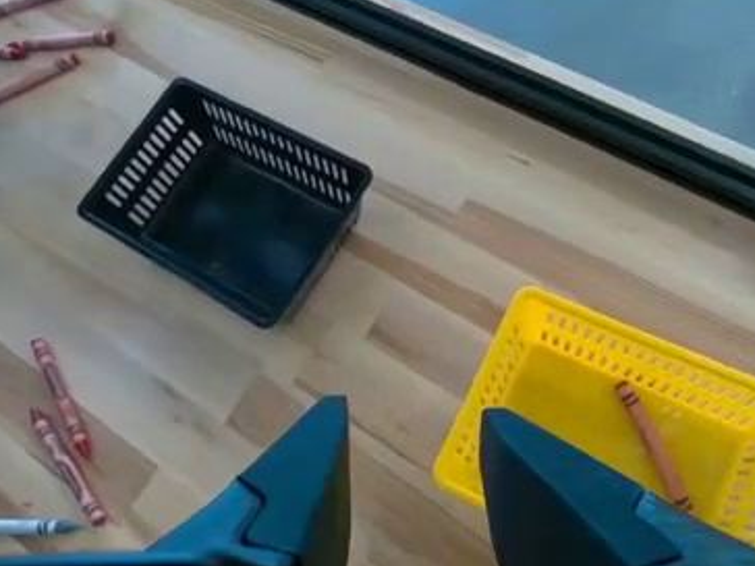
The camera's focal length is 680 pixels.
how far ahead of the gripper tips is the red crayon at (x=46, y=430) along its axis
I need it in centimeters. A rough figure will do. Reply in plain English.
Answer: The axial distance from the jaws to the red crayon at (x=46, y=430) is 28 cm.
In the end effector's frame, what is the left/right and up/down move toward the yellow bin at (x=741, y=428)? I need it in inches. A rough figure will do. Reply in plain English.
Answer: To line the gripper up with the yellow bin at (x=741, y=428) in its own frame, it should move 7 in to the right and 5 in down.
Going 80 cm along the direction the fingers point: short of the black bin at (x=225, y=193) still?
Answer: no
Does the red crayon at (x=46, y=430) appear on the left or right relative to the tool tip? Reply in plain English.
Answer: For alignment with the red crayon at (x=46, y=430), the direction of travel is left.
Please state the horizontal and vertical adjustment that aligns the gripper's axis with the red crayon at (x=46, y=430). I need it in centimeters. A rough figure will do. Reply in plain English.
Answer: In gripper coordinates, pointing the fingers straight at the red crayon at (x=46, y=430) calls for a shift of 22 cm to the left and 16 cm down.
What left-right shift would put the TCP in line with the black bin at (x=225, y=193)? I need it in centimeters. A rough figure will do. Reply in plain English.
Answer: The lateral shift required before the jaws line up with the black bin at (x=225, y=193) is 11 cm to the left.
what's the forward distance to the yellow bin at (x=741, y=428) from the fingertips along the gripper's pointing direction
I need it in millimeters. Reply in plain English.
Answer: The yellow bin at (x=741, y=428) lies ahead of the gripper tips, along the gripper axis, by 221 mm.
